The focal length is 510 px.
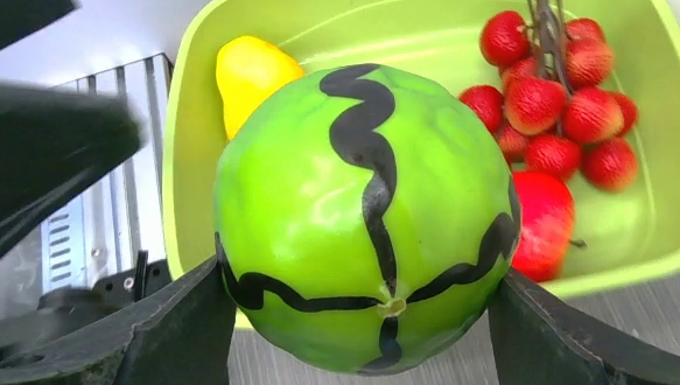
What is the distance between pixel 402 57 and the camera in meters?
0.452

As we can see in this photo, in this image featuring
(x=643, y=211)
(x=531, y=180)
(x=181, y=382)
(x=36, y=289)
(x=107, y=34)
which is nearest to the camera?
(x=181, y=382)

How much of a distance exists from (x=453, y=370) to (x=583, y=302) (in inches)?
4.12

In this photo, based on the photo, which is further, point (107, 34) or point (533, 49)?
point (107, 34)

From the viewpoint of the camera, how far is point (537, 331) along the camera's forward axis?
100 mm

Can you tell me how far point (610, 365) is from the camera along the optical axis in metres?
0.070

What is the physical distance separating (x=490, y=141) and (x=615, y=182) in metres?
0.271

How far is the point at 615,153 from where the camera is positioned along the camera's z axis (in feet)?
1.113

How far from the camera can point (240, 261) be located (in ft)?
0.381

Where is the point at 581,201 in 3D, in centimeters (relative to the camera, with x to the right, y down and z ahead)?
(18.1, 0.6, 36.3)

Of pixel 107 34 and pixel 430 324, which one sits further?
pixel 107 34

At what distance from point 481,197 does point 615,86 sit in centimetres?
33.4

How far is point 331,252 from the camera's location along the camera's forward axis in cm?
10.5

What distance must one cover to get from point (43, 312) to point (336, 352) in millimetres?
214

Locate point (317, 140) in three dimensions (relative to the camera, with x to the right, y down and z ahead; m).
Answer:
(-0.005, -0.011, 0.110)

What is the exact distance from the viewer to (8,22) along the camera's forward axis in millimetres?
178

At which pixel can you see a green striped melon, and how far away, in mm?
(363, 218), 103 mm

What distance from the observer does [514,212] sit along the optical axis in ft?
0.403
